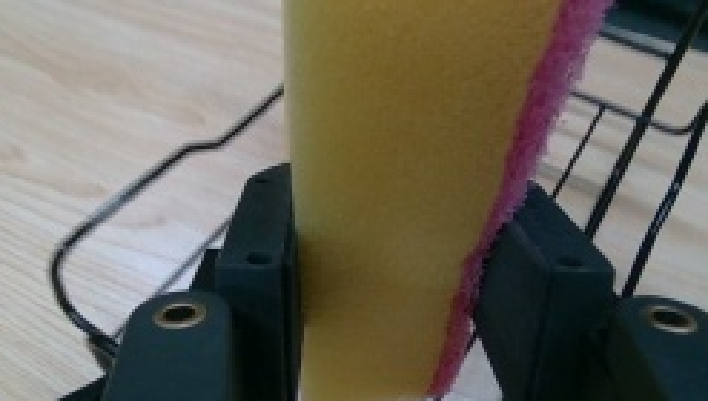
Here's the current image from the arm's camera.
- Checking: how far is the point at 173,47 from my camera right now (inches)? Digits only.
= 13
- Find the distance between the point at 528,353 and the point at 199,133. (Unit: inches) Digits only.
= 9
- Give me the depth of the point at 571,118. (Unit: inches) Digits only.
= 12
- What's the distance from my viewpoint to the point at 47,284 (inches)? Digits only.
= 9
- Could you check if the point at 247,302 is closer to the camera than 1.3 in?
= no
